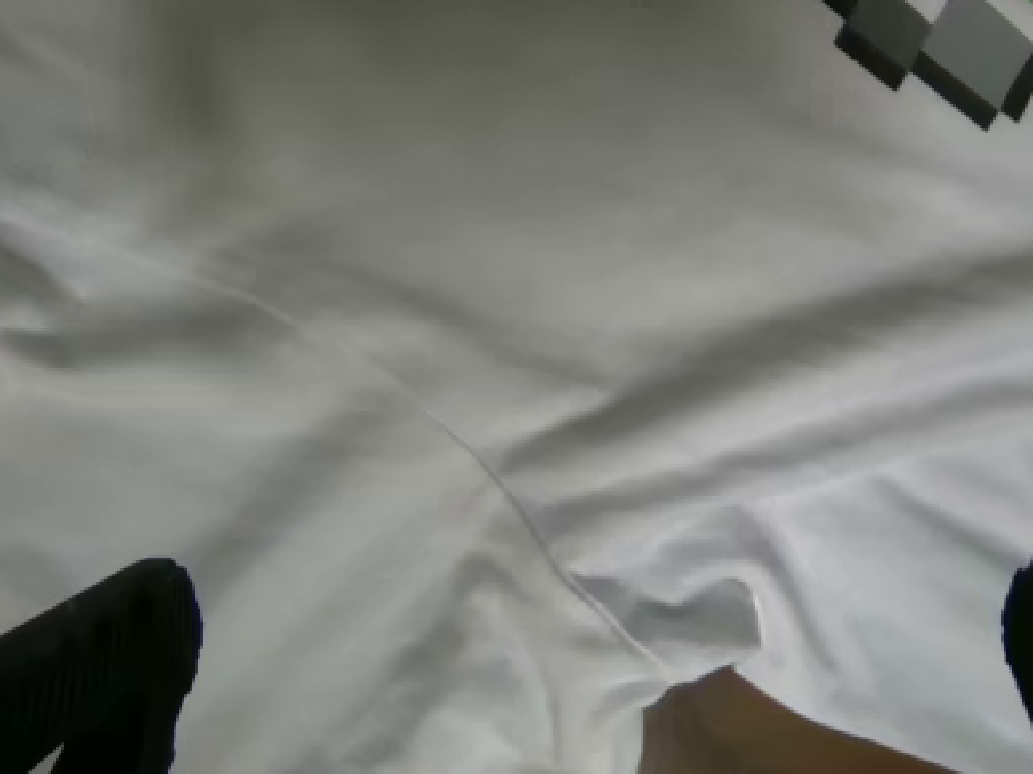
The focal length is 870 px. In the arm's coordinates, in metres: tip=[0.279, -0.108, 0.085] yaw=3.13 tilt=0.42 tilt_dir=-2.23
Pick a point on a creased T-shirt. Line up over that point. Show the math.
Creased T-shirt: at (593, 236)
Going straight down, the gripper lands at: (485, 395)
Offset right in the image ≈ 0.024 m
Offset up in the image ≈ 0.034 m
Image right, in the arm's axes = (cos(yaw), sin(yaw)) = (cos(3.13), sin(3.13)) = (-1.000, 0.012)
Image up, in the arm's axes = (-sin(yaw), cos(yaw)) = (-0.012, -1.000)
Move = offset right × image right + offset up × image up = 0.024 × (-1.000, 0.012) + 0.034 × (-0.012, -1.000) = (-0.024, -0.034) m
New position = tip + move = (0.279, -0.108) + (-0.024, -0.034) = (0.255, -0.142) m
Distance to move = √((-0.024)² + (-0.034)²) = 0.042 m
Lined up already (within 0.02 m)? 0.042 ≥ 0.02, so no
